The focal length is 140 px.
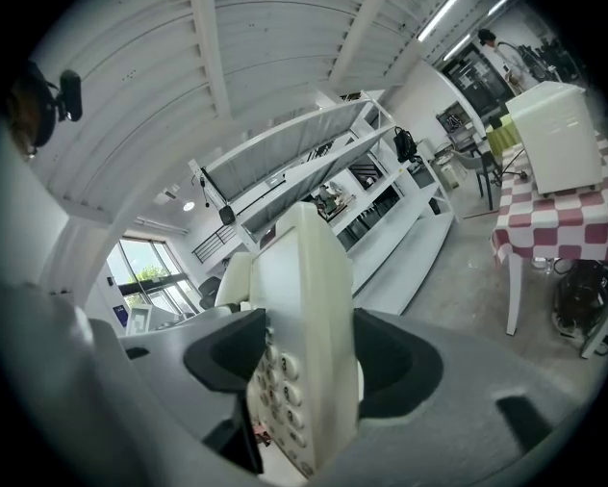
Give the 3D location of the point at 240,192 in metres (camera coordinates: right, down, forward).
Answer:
(-0.666, -0.531, 1.415)

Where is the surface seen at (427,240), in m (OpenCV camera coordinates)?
(1.407, -0.031, 1.356)

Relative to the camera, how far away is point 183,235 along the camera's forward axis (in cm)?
644.9

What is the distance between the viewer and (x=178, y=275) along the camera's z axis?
15.844ft

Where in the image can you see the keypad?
[287,388]

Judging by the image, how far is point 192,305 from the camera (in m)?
4.61

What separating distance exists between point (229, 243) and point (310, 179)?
21.944 feet

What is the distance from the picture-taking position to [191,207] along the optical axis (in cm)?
579.8

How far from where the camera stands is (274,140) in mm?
1023

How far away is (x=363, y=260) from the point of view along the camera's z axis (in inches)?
45.34

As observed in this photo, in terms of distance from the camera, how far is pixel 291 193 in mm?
1205

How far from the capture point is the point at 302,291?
0.08m

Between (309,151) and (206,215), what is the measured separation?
6.89 meters

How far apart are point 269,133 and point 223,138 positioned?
3.241 feet

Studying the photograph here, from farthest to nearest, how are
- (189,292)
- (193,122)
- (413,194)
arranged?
(189,292)
(413,194)
(193,122)

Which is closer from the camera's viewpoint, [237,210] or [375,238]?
[375,238]

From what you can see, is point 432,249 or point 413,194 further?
point 413,194

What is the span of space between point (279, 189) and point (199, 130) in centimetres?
154.4
